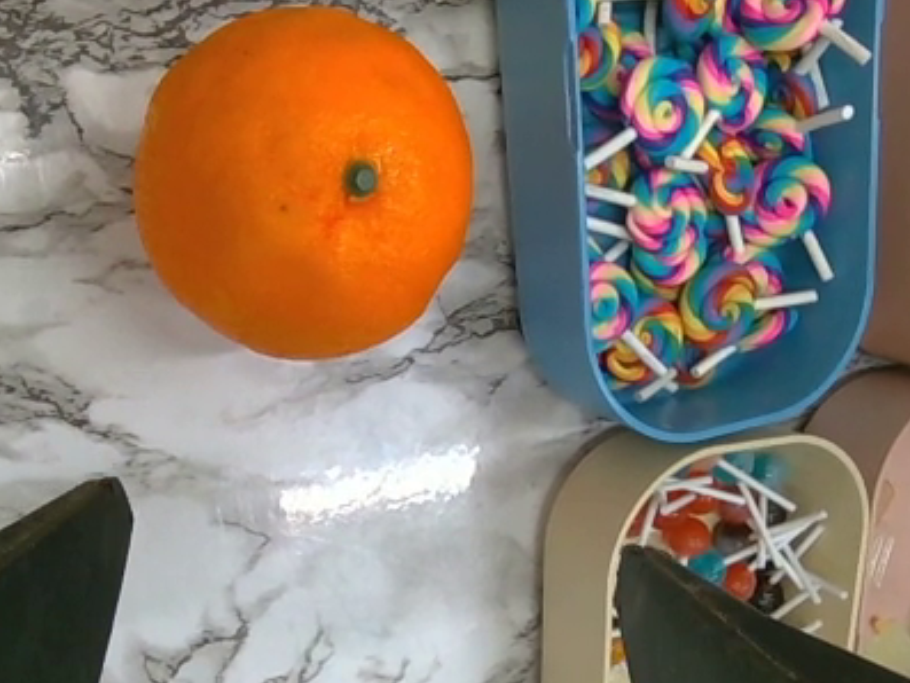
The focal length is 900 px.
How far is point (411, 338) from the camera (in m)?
0.262
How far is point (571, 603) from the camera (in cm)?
27.6
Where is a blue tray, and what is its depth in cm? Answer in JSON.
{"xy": [771, 386], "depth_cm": 27.9}
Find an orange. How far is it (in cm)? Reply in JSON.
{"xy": [301, 186], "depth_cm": 17.2}
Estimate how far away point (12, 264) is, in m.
0.219
